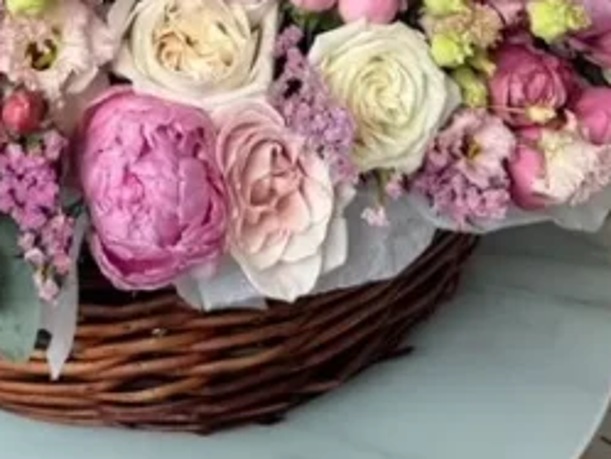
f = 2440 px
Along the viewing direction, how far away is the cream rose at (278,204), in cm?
107.9 centimeters

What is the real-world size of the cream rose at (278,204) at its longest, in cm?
8.7 centimeters

